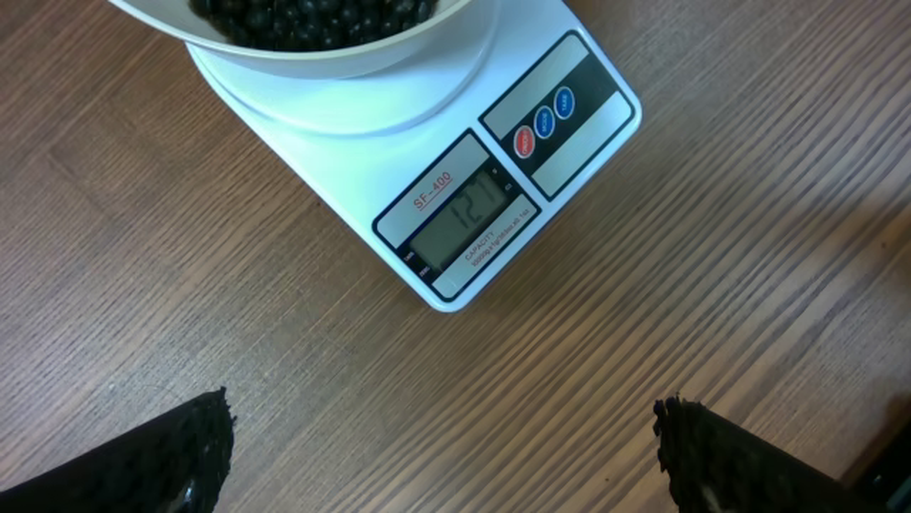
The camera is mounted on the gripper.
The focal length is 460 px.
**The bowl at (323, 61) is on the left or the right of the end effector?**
Left!

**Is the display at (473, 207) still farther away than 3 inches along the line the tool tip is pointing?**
yes

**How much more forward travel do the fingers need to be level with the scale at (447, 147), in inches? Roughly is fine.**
The scale at (447, 147) is 6 inches ahead.

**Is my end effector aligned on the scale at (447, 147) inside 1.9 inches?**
yes

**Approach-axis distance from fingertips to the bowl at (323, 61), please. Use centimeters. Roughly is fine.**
Roughly 8 centimeters ahead of the tips.

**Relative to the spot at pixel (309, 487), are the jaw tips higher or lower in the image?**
The jaw tips are higher in the image.

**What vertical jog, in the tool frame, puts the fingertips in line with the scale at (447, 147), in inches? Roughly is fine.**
The gripper should go 1 inch up.

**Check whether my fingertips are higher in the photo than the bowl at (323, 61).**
No.

